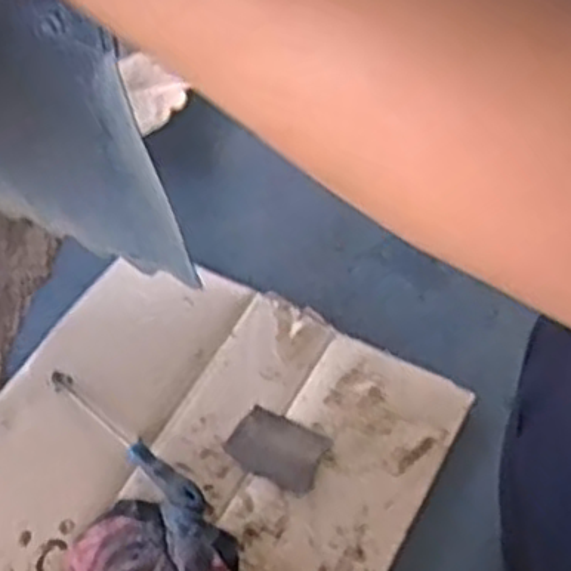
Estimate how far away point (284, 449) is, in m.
0.954
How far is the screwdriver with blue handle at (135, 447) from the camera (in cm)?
95.5
